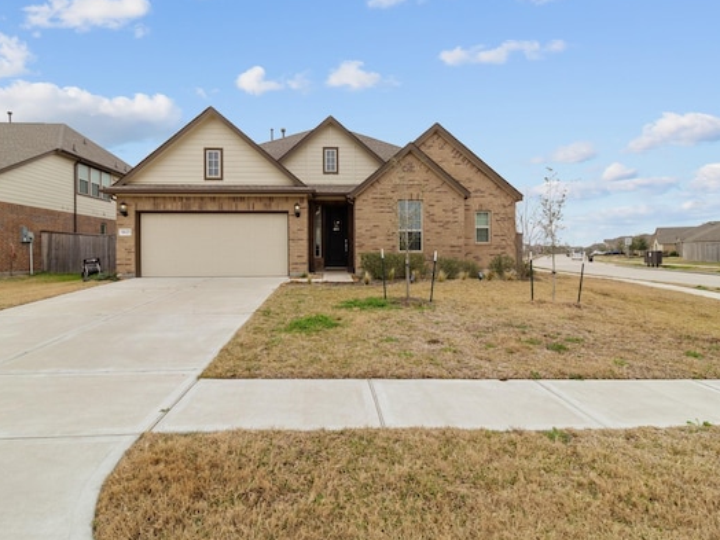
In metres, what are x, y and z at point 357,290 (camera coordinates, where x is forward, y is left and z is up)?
(12.67, 0.06, -0.60)

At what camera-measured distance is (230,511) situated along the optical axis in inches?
96.6

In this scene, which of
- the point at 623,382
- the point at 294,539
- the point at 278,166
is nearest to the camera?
the point at 294,539

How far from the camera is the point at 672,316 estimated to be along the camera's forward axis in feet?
29.7

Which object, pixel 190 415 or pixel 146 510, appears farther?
pixel 190 415

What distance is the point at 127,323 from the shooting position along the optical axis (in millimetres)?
7765

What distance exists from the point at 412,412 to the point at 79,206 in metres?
24.4

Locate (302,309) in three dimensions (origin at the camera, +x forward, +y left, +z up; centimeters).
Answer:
(909, 121, -84)

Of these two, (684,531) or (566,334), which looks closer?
(684,531)

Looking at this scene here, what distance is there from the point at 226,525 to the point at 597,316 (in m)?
8.56

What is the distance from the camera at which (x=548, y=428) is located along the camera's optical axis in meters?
3.67

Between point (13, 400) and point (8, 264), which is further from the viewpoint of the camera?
point (8, 264)

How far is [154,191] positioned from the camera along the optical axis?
613 inches

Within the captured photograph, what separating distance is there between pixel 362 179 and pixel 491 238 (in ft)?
19.9

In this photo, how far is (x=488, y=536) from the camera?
2.29m

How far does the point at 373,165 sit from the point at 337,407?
52.5ft

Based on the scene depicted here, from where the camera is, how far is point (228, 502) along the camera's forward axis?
8.40 ft

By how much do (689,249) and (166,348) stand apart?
6158cm

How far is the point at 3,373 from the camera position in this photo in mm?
5021

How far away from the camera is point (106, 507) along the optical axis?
2490mm

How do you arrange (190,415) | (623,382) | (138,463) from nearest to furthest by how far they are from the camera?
(138,463), (190,415), (623,382)

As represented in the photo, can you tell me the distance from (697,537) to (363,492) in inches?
70.9

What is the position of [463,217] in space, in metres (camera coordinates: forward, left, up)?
(16.85, -4.05, 2.04)
